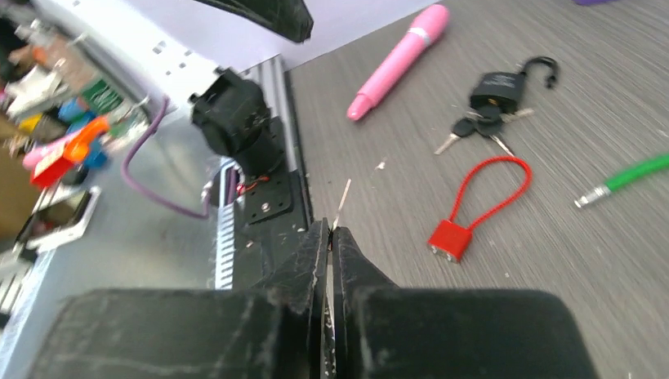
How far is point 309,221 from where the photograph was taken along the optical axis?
1.461 feet

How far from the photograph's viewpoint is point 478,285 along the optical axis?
0.321 m

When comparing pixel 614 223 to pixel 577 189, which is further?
pixel 577 189

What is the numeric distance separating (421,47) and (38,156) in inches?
34.71

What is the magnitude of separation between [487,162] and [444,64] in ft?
0.663

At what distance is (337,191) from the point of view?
45.3cm

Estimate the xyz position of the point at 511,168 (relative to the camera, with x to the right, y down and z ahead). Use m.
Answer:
(0.191, -0.022, 0.378)

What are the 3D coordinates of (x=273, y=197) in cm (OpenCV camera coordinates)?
(-8.3, 1.1, 47.8)

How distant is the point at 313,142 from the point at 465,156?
22.1 centimetres

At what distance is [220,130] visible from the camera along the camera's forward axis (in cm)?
41.6

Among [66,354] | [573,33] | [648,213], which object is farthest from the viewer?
[573,33]

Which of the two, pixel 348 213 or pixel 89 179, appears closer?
pixel 348 213

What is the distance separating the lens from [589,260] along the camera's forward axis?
299 millimetres

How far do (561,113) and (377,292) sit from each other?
45.0 centimetres

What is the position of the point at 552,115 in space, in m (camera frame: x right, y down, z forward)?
(0.249, -0.084, 0.398)

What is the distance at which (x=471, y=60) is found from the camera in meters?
0.503

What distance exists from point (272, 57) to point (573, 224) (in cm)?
62.5

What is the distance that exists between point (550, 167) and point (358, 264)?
345 mm

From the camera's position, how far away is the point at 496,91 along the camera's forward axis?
0.413 m

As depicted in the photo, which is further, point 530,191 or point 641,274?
point 530,191

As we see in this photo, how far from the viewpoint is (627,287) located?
27.7cm

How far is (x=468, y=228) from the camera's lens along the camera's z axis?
34.9cm

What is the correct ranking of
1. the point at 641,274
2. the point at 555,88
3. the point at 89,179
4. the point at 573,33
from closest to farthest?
the point at 641,274
the point at 555,88
the point at 573,33
the point at 89,179
